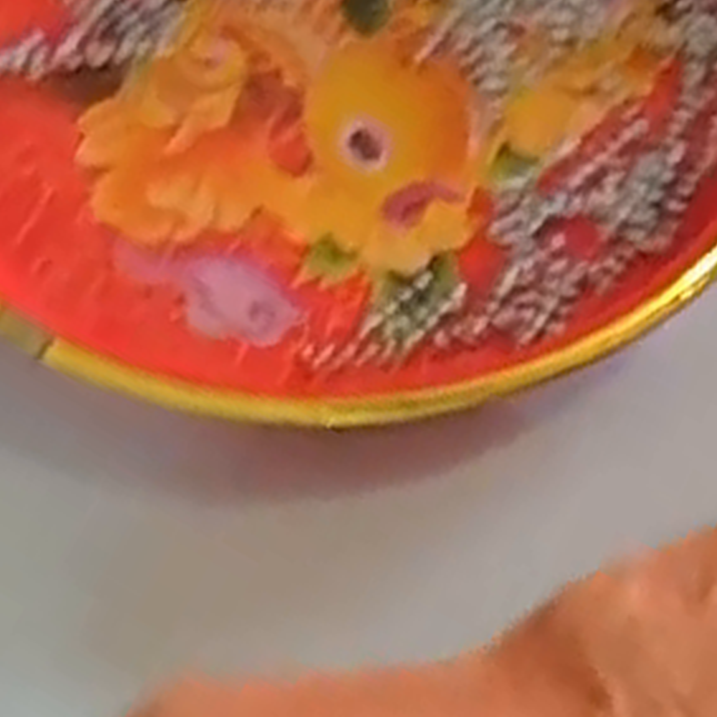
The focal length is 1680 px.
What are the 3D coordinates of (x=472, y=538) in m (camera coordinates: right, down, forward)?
(0.024, 0.037, 0.349)

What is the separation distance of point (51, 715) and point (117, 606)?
2.5cm

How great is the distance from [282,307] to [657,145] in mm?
91

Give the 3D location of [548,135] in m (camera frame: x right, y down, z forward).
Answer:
(0.043, -0.050, 0.377)

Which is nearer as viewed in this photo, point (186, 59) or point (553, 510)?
point (553, 510)

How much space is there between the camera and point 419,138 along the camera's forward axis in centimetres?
37.8

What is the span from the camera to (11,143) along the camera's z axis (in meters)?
0.380

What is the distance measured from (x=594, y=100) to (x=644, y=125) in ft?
0.046

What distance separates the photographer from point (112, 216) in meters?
0.372

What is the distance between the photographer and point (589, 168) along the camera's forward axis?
0.368 metres

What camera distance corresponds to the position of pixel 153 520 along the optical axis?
0.348 m

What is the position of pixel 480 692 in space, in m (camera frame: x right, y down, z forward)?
(0.019, 0.053, 0.264)

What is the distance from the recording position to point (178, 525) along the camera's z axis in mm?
347

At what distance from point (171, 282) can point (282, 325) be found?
0.027 metres

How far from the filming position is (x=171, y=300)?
0.362 meters

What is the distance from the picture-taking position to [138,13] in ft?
1.287

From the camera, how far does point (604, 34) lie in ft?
1.275

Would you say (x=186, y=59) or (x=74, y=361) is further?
(x=186, y=59)

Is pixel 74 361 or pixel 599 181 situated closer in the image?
pixel 74 361

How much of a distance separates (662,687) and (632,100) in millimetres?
159
